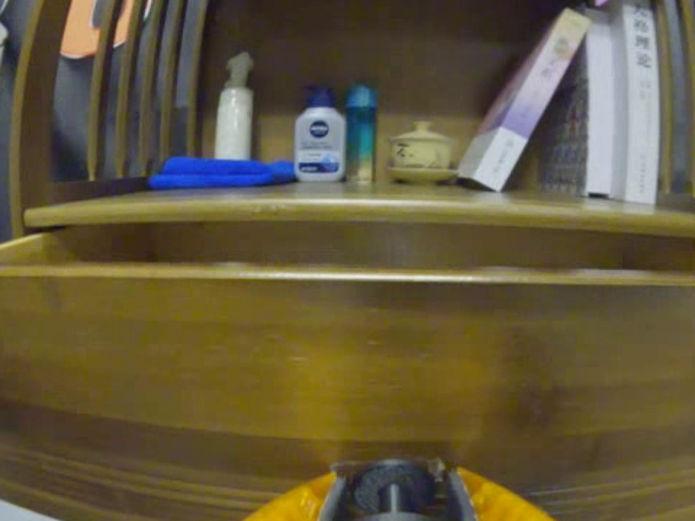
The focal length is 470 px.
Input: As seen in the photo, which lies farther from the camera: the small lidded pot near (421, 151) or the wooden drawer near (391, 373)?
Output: small lidded pot
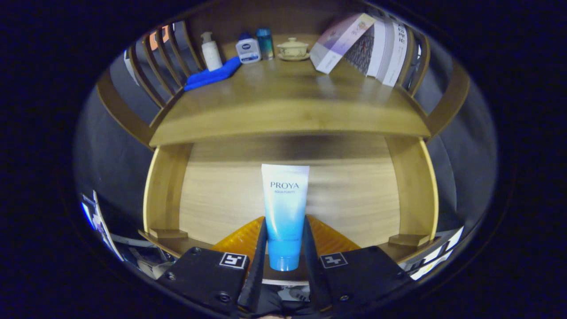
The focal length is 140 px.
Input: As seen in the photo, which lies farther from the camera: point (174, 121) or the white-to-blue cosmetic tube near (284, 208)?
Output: point (174, 121)
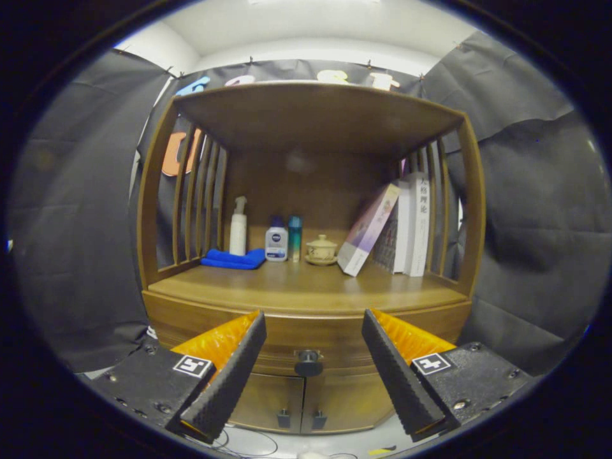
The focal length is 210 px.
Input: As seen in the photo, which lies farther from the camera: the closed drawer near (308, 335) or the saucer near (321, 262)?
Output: saucer
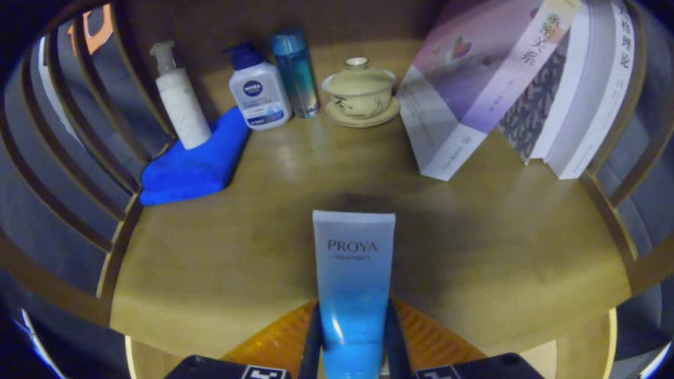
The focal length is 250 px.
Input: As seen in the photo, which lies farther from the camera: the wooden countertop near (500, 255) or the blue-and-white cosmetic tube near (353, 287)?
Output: wooden countertop
